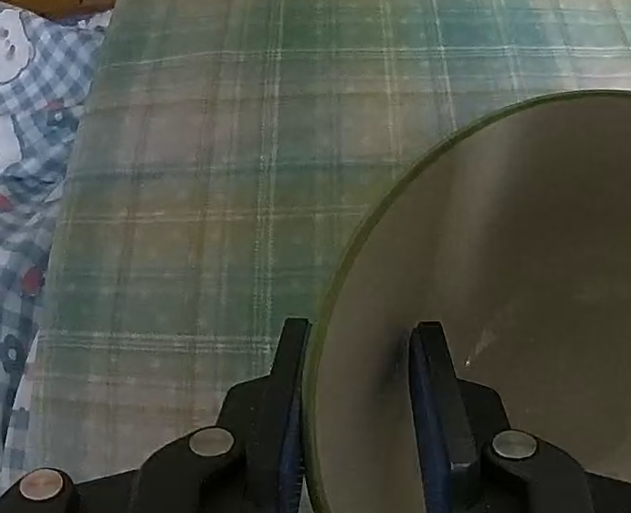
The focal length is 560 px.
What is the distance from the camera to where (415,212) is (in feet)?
0.357

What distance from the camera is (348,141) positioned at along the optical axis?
0.222 metres

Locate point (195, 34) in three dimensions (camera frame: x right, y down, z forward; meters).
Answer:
(-0.059, -0.104, 0.248)

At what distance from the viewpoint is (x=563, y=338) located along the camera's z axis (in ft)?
0.452

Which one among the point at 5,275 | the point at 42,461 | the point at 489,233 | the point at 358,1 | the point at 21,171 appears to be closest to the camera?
the point at 489,233

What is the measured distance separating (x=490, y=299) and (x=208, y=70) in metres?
0.169

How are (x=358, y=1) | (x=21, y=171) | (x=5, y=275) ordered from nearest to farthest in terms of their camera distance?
1. (x=358, y=1)
2. (x=5, y=275)
3. (x=21, y=171)

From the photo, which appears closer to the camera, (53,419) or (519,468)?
(519,468)

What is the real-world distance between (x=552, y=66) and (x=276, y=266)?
0.151 metres

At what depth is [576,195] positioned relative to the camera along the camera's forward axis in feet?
0.396

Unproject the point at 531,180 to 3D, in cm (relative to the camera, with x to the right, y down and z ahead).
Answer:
(4.8, -1.6, 11.8)

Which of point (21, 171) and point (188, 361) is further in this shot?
point (21, 171)

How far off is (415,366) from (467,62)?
0.171 m

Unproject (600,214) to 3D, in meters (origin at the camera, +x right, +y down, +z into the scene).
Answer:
(0.069, -0.009, 0.123)

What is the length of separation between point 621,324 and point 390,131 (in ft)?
0.406

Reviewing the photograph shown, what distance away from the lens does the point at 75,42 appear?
0.550 meters

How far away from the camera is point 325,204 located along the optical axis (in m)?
0.214

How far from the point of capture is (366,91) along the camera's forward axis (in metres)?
0.229

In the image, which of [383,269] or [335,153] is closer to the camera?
[383,269]

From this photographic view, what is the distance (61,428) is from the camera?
0.630 feet

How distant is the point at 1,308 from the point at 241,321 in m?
0.281

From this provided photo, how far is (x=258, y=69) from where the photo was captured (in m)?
0.238

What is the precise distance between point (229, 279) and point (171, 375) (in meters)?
0.042
